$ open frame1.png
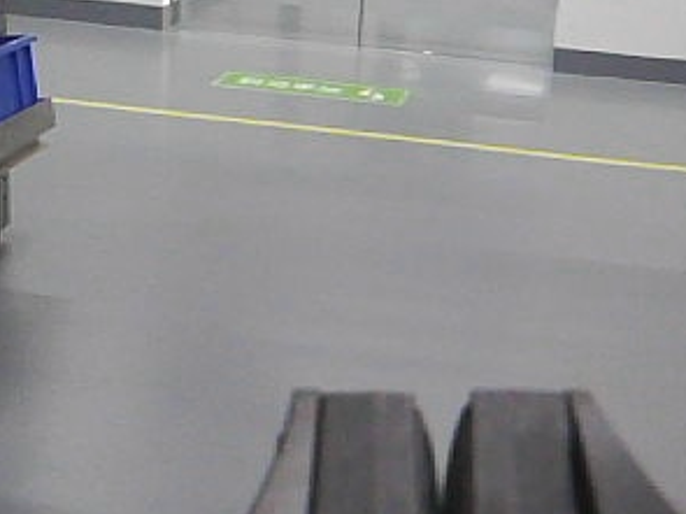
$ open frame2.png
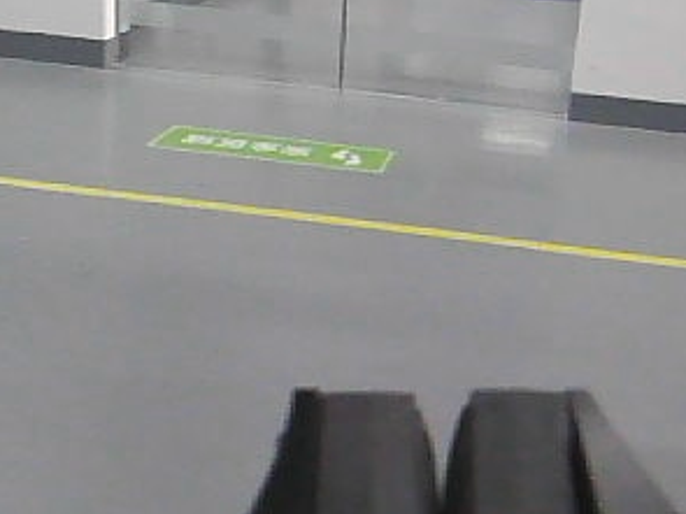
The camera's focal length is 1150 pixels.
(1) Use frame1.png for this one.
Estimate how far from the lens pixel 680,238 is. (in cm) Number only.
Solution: 302
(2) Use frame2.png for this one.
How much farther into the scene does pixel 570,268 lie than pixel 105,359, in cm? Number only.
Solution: 54
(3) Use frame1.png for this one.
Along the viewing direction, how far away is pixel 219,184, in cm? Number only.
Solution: 328
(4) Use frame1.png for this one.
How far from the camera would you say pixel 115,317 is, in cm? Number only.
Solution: 243
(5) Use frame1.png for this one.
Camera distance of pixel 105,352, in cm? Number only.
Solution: 229
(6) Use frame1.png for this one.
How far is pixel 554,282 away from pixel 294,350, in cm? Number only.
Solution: 72
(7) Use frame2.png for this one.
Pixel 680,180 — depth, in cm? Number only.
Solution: 355
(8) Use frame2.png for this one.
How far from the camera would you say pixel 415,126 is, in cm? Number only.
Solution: 402
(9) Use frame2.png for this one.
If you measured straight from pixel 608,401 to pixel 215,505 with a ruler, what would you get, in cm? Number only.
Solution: 79
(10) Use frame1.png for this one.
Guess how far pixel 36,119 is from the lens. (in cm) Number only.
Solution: 254
